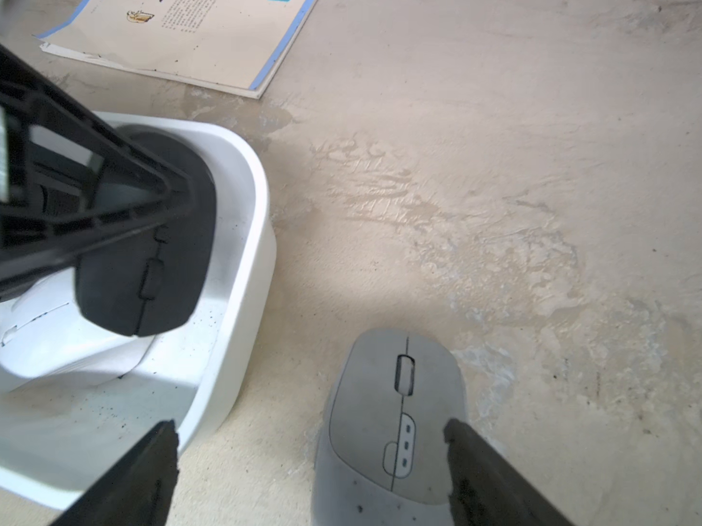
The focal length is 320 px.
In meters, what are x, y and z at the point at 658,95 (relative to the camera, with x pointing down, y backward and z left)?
(-0.104, -0.242, -0.202)

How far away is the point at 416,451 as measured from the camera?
0.449 ft

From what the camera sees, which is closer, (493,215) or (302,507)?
(302,507)

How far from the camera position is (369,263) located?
20.7 centimetres

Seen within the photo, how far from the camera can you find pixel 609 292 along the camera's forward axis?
0.197 meters

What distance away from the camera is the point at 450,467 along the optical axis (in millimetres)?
99

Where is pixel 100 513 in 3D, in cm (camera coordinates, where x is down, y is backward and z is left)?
(4.6, -5.8, 5.0)

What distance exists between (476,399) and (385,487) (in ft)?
0.237

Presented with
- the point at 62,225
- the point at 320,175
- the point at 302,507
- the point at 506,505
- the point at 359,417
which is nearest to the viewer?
the point at 506,505

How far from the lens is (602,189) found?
219mm

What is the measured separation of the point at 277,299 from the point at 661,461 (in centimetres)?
20.1

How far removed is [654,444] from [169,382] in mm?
250

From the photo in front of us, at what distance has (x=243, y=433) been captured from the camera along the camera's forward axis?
174 millimetres

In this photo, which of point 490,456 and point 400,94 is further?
point 400,94

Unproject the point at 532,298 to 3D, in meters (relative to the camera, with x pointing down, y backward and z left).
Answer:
(0.018, -0.197, -0.100)

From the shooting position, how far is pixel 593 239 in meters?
0.208

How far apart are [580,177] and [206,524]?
0.286m

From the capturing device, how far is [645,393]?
7.06 inches

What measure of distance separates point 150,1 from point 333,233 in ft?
1.062

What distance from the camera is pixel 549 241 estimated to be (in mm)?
208

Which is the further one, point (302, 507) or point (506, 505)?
point (302, 507)

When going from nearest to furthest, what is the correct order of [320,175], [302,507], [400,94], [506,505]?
1. [506,505]
2. [302,507]
3. [320,175]
4. [400,94]

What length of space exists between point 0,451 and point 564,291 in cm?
28.2
